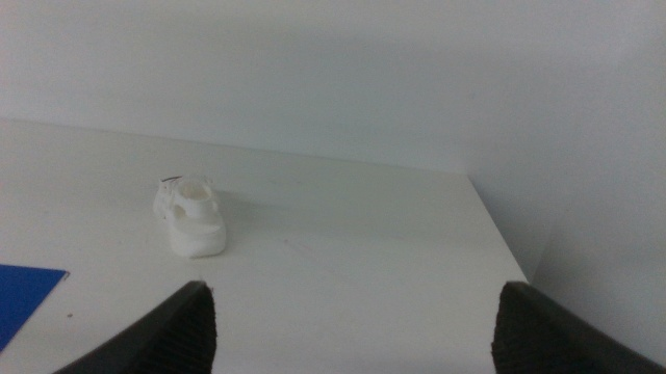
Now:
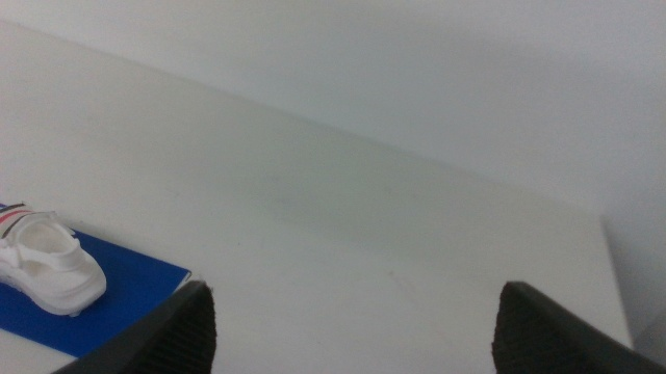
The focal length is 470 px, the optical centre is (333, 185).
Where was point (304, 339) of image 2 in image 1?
hidden
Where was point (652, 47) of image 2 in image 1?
[474, 17]
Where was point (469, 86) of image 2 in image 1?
[333, 77]
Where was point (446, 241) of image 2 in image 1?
[339, 212]
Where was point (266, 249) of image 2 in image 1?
[155, 242]
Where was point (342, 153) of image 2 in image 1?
[227, 158]
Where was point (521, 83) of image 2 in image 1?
[377, 66]
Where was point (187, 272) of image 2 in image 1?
[65, 273]
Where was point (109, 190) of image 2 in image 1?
out of view
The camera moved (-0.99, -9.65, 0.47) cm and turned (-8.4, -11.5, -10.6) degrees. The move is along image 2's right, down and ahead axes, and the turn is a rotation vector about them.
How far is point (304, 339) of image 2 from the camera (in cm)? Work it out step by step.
In image 1: hidden, so can't triangulate
Depth ≈ 37.8 cm
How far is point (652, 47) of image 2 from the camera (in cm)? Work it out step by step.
In image 1: (474, 17)
Lens distortion: small
Corrected for the turn = (474, 17) rotated by (8.4, 11.5, 10.6) degrees = (640, -43)
Disparity in y = -43 − 47 = -90 px
Pixels from centre = -43 − 185 = -228 px
Depth = (focal length × move down − pixels from centre × move ahead) / disparity = (470 × (-9.65) − (-228) × 0.47) / (-90) = (-4535.5 − (-107.16)) / (-90) = -4428.34 / (-90) = 49.2 cm
